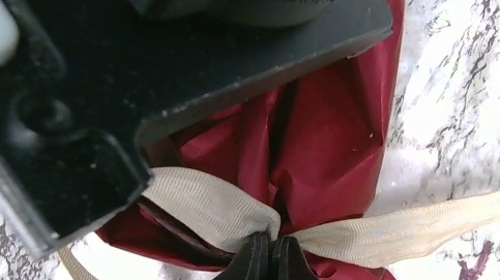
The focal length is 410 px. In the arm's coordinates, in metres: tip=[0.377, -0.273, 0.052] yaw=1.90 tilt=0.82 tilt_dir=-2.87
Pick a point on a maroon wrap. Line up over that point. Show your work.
Maroon wrap: at (301, 146)
Where the gripper would land: (272, 233)
Error right in the image ≈ 0.009 m
Error up in the image ≈ 0.036 m
Image right, in the arm's axes = (cos(yaw), sin(yaw)) = (cos(1.90), sin(1.90)) = (-0.323, 0.946)
Image up, in the arm's axes = (-sin(yaw), cos(yaw)) = (-0.946, -0.323)
Move = error right × image right + error up × image up = 0.009 × (-0.323, 0.946) + 0.036 × (-0.946, -0.323) = (-0.037, -0.003) m
Target = tip + move = (0.377, -0.273) + (-0.037, -0.003) = (0.340, -0.276) m
Length of the move = √((-0.037)² + (-0.003)²) = 0.037 m
Lined up to begin with (within 0.02 m)? 0.037 ≥ 0.02, so no
